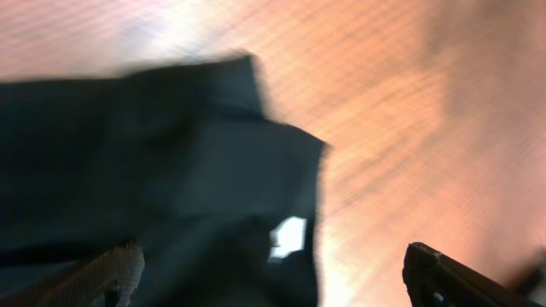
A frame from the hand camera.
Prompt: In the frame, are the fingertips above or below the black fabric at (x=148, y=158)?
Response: below

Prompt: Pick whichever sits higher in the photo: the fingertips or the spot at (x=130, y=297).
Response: the fingertips

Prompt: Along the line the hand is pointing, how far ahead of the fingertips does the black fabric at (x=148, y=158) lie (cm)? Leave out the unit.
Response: 9.8

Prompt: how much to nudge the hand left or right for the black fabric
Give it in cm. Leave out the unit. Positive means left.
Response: +8.5

